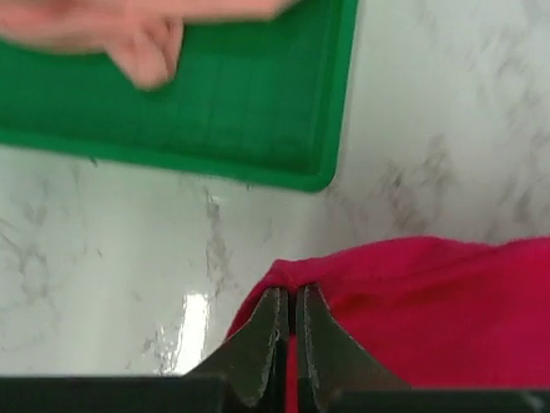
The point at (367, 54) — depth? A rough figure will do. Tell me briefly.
Approximately 43cm.

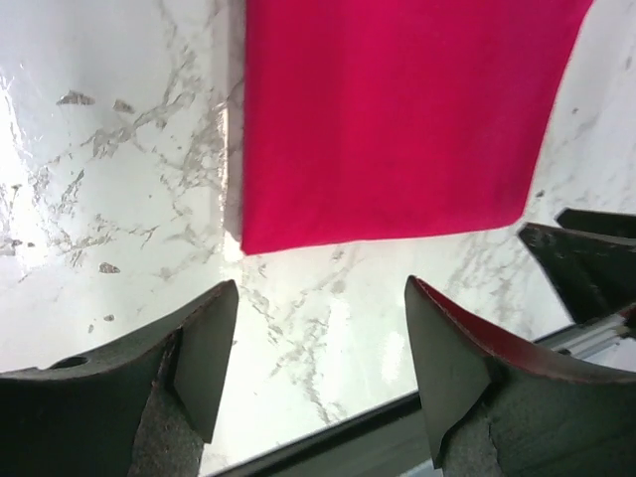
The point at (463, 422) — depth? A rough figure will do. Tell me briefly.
Approximately 9cm.

